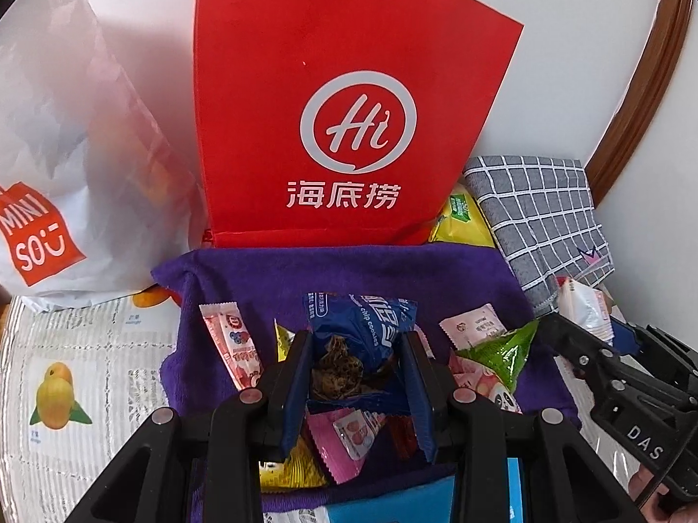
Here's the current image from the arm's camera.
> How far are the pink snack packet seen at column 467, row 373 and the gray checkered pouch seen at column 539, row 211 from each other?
297 millimetres.
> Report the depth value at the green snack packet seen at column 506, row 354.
222 millimetres.
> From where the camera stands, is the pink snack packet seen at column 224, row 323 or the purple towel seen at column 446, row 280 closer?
The pink snack packet.
